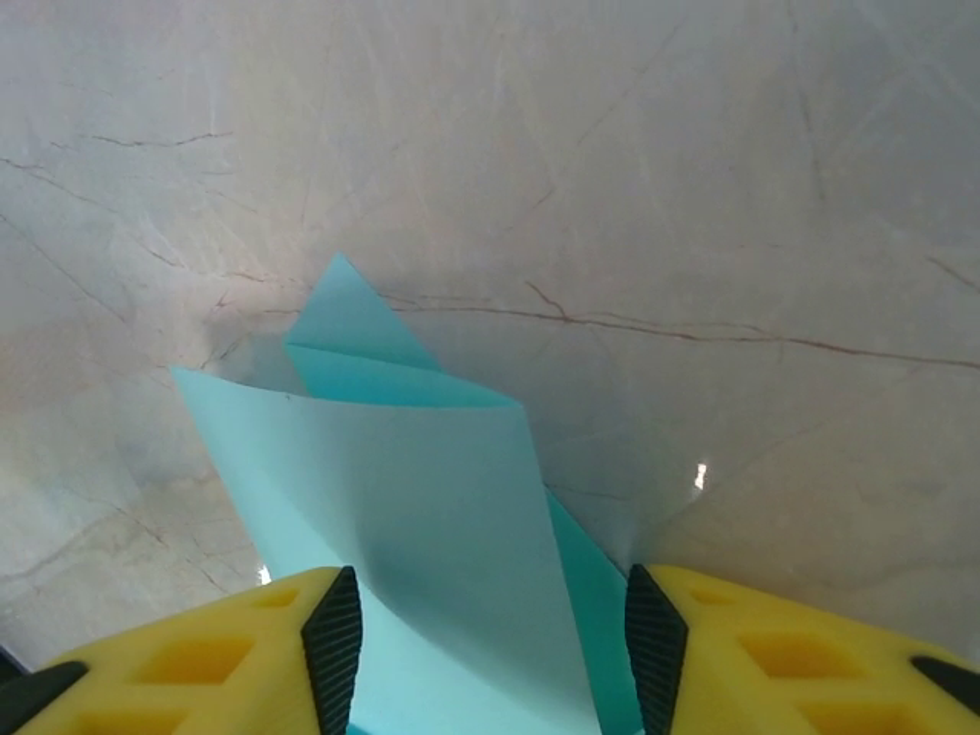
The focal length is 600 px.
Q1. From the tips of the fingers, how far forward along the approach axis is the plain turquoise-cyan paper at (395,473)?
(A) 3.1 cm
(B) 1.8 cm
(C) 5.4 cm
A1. B

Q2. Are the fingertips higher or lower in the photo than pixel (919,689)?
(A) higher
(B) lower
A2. A

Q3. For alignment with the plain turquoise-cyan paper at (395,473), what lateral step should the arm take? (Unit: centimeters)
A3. left by 1.7 cm

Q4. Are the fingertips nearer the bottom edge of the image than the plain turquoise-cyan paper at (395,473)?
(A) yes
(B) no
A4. A

